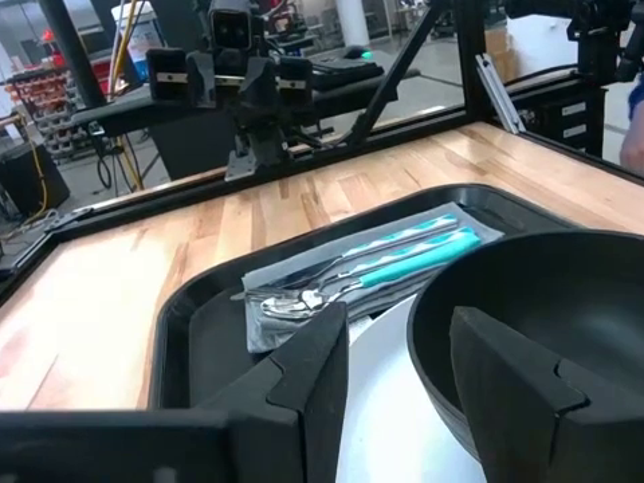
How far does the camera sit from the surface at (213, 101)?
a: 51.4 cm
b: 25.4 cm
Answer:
a
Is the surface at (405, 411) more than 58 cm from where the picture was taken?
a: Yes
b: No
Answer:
b
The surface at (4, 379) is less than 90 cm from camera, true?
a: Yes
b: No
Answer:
a
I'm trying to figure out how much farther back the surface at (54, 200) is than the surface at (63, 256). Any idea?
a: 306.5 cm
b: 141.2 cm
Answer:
a
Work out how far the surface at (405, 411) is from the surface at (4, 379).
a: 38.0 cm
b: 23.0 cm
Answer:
a
